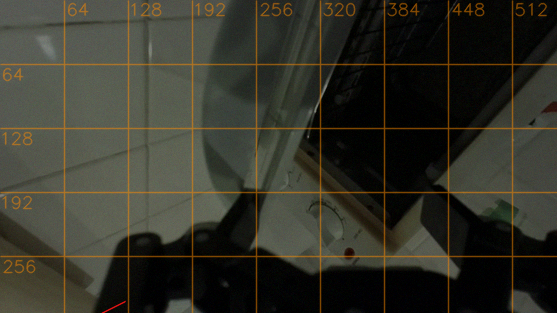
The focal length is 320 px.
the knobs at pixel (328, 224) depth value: 29.6 cm.
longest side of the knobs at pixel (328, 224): 4.0 cm.
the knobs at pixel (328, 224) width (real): 2.2 cm.
